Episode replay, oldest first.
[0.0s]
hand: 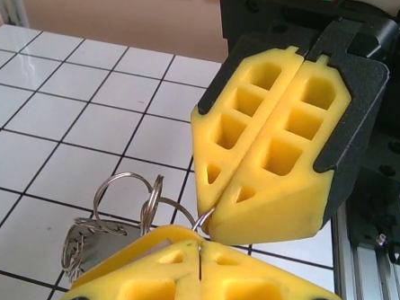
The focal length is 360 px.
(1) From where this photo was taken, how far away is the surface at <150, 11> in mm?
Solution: Seen from the camera, the surface at <150, 11> lies at a depth of 740 mm.
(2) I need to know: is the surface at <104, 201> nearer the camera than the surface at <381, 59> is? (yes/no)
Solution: no
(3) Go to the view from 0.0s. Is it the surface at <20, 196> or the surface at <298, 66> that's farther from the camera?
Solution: Between the surface at <20, 196> and the surface at <298, 66>, the more distant from the lens is the surface at <20, 196>.
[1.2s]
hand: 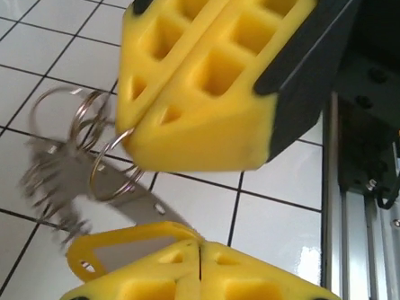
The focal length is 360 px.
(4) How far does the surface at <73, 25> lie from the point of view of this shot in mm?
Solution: Along the camera's viewing axis, the surface at <73, 25> is 570 mm out.
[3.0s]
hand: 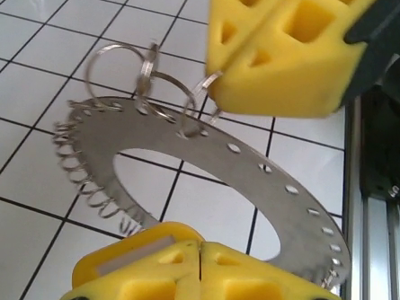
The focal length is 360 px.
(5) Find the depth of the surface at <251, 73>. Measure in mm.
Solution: Along the camera's viewing axis, the surface at <251, 73> is 93 mm out.
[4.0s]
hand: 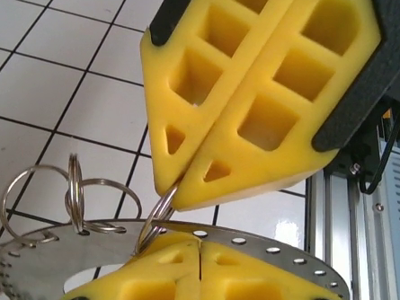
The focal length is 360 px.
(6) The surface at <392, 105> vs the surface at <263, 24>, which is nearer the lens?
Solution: For the surface at <392, 105> versus the surface at <263, 24>, closer to the camera is the surface at <263, 24>.
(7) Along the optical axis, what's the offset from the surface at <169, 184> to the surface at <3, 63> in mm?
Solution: Depth-wise, the surface at <3, 63> exceeds the surface at <169, 184> by 358 mm.
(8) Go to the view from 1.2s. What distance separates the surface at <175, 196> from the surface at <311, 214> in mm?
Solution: Between the surface at <175, 196> and the surface at <311, 214>, the distance is 159 mm.
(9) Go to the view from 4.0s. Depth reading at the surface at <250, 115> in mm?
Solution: Relative to the camera, the surface at <250, 115> sits at a depth of 84 mm.
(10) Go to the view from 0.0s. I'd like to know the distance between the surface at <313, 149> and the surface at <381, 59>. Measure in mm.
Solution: The surface at <381, 59> lies at a distance from the surface at <313, 149> of about 40 mm.
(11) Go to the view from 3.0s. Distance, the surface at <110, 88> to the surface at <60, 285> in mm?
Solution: A straight line from the surface at <110, 88> to the surface at <60, 285> would be 271 mm long.
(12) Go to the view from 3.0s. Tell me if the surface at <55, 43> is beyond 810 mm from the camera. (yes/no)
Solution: no
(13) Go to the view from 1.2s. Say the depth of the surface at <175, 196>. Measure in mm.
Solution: The distance from the camera to the surface at <175, 196> is 411 mm.
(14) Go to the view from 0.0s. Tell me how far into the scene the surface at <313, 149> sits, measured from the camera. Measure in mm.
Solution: From the lens, the surface at <313, 149> is about 104 mm away.
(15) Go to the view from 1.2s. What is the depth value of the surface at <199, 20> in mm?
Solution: The depth of the surface at <199, 20> is 89 mm.
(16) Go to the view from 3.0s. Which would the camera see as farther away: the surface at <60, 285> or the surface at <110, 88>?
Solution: When the surface at <60, 285> and the surface at <110, 88> are compared by camera distance, the farther is the surface at <110, 88>.
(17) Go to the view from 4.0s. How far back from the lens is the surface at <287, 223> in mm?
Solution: The estimated depth of the surface at <287, 223> from the camera is 394 mm.
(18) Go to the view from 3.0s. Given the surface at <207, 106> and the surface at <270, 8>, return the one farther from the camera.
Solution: Of the surface at <207, 106> and the surface at <270, 8>, the one farther from the camera is the surface at <207, 106>.
